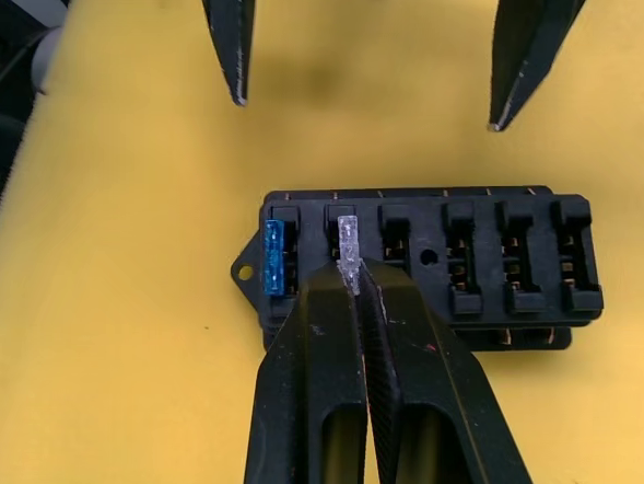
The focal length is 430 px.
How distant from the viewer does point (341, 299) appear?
7.6cm

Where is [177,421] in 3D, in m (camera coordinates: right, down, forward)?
(-0.045, 0.055, 0.131)

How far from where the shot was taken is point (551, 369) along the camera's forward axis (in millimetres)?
136

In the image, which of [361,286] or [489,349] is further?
[489,349]

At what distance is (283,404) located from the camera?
6.1cm

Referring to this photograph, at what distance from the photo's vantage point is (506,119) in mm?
116

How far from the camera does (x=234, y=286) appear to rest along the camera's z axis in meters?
0.14

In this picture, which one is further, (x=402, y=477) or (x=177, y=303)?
(x=177, y=303)

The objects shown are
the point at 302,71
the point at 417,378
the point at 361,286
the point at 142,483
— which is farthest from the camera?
the point at 302,71

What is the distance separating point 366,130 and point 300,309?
0.09m

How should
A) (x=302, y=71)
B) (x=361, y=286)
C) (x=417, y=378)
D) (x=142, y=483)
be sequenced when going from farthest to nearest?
(x=302, y=71) > (x=142, y=483) > (x=361, y=286) > (x=417, y=378)

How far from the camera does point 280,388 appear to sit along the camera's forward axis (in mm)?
63

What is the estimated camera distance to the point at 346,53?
0.16 metres

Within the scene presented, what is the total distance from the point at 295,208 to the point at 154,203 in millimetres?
58

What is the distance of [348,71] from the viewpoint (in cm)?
15.4

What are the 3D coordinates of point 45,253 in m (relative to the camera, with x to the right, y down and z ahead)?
(-0.095, 0.004, 0.143)

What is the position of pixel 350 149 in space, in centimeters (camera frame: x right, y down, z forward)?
(1.0, -3.2, 14.9)

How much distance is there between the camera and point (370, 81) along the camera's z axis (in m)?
0.15

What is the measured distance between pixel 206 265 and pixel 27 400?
7.1 centimetres

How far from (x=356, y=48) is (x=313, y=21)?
2.0cm

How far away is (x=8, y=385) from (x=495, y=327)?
0.497 ft

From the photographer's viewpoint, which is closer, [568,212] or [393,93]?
[568,212]

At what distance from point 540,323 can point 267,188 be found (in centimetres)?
9.2
